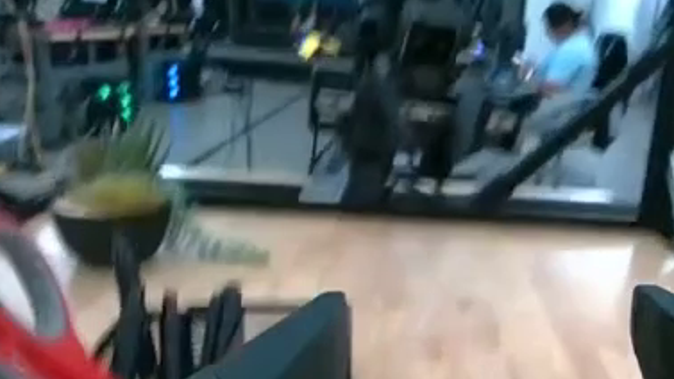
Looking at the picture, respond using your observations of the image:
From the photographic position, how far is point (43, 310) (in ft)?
0.674

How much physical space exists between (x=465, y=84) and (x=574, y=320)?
214 mm

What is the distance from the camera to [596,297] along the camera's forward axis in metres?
0.492

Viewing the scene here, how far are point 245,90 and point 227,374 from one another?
140.0 centimetres

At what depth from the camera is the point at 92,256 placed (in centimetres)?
53.7

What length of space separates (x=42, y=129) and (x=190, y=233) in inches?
164.15

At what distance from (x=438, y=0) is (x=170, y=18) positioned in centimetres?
488.7

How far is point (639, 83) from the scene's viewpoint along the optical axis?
1.996 feet

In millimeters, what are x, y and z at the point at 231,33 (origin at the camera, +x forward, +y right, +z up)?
(1391, -234, 357)

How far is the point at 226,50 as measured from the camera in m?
1.376

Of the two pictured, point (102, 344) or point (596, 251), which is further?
point (596, 251)

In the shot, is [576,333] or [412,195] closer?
[576,333]

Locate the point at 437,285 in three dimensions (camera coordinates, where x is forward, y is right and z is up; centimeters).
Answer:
(51.8, 9.2, -8.7)

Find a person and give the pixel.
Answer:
[562,42]

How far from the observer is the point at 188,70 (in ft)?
16.874

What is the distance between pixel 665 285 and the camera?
1.691 feet

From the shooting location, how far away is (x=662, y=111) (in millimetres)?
620

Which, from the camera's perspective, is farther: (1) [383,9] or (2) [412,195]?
(2) [412,195]
